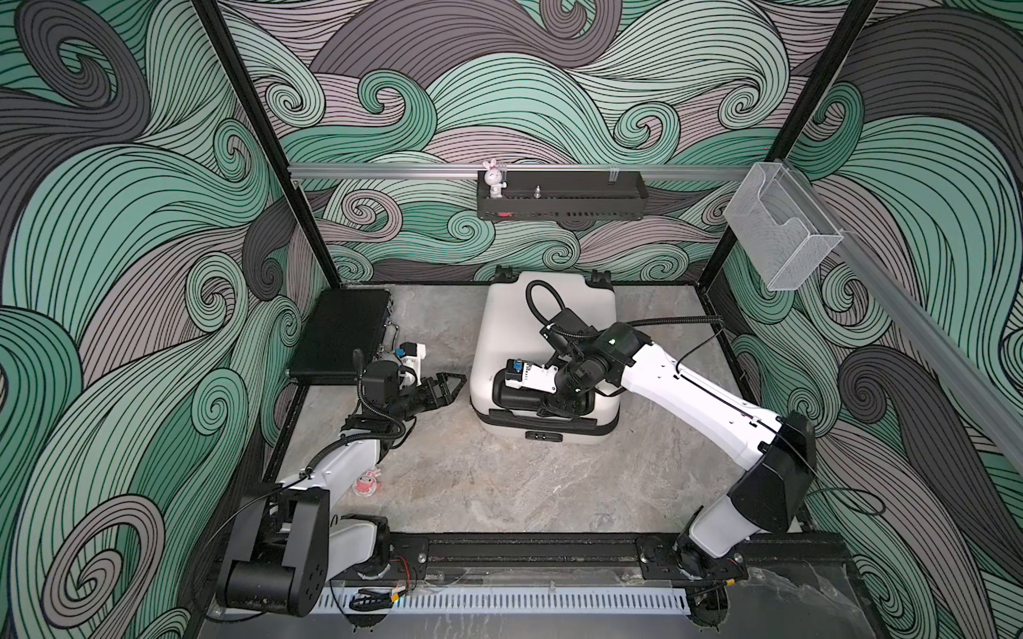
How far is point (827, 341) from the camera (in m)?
0.81
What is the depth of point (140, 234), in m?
0.60
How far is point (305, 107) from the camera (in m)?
0.87
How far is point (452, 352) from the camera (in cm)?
107.3
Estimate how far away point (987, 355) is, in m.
0.54
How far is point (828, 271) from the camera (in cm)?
80.8
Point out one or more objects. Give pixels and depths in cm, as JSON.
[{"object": "white bunny figurine", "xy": [493, 176], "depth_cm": 89.6}, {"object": "white slotted cable duct", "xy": [670, 601], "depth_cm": 70.9}, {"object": "black flat case", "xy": [342, 337], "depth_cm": 106.7}, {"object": "black base rail", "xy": [438, 554], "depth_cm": 76.2}]
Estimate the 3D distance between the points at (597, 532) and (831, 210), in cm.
81.4
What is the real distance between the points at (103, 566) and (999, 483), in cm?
125.1
